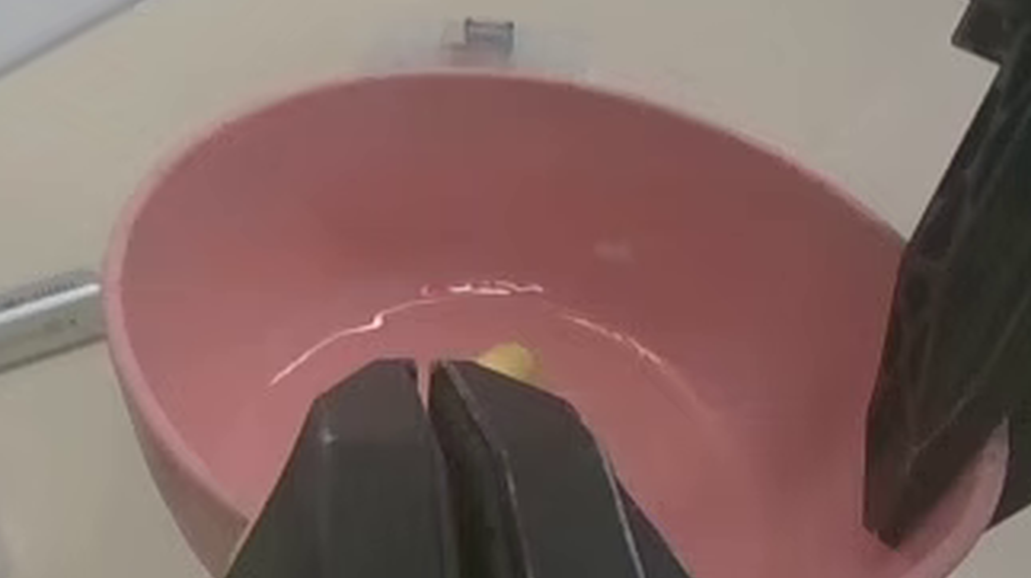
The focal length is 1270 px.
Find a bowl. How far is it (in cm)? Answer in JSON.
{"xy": [547, 276], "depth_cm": 25.7}
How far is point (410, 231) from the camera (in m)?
0.25
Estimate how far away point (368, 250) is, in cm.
25.2
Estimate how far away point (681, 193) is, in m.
0.24
